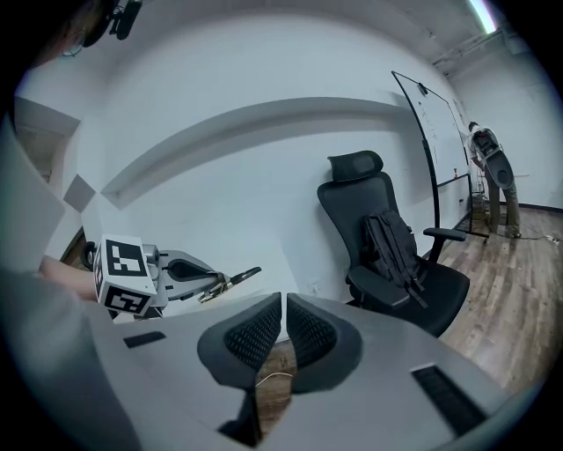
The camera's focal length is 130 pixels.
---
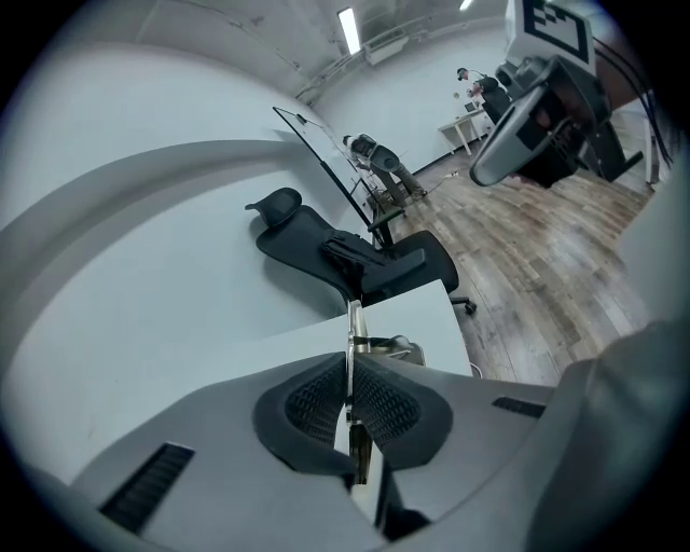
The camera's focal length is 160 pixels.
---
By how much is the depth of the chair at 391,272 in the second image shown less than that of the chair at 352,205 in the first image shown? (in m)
0.157 m
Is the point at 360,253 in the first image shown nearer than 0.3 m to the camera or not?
No
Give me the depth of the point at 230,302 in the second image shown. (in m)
0.531 m
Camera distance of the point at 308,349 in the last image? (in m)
0.322 m
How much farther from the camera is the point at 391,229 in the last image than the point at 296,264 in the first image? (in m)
1.577 m
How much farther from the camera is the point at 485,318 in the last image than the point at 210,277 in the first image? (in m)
0.551 m
